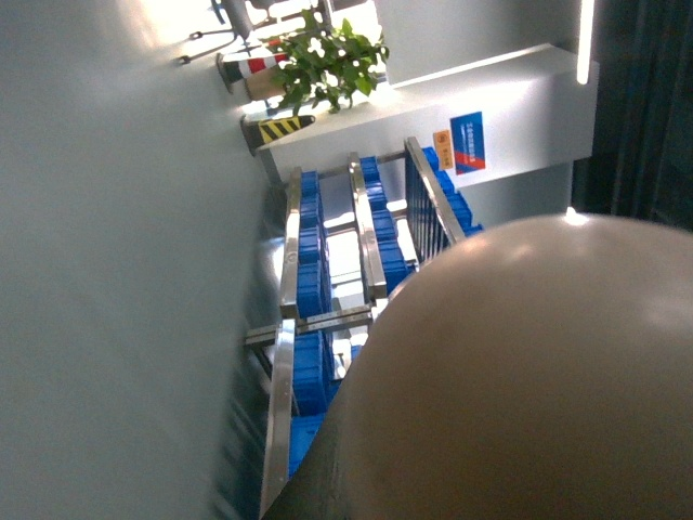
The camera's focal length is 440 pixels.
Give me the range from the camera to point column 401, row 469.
Approx. 77 mm
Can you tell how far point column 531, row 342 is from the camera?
Approx. 74 mm
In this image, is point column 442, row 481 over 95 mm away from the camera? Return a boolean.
False
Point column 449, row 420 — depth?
Approx. 74 mm
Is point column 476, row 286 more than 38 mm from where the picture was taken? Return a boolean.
True
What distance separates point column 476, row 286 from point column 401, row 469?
Approx. 37 mm
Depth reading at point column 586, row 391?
Approx. 68 mm
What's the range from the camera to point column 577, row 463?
Approx. 65 mm
